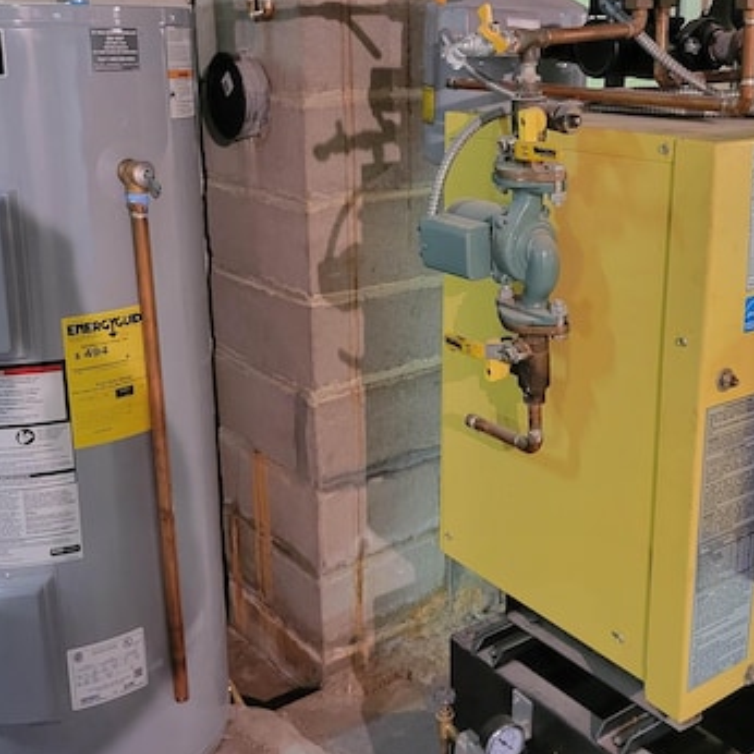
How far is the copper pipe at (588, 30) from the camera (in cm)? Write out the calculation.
Edge pixels: (514, 44), (646, 22)
Real size ~ 14.6 cm
Apparent size = sqrt((646 - 514)**2 + (44 - 22)**2) = 134 px
Focal length ~ 1020 px
Distance = focal length * real size / apparent size = 1020 * 14.6 / 134 = 111.1 cm
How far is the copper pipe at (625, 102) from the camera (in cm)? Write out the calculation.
Edge pixels: (542, 92), (733, 104)
Real size ~ 20.7 cm
Apparent size = sqrt((733 - 542)**2 + (104 - 92)**2) = 191 px
Distance = focal length * real size / apparent size = 1020 * 20.7 / 191 = 110.5 cm
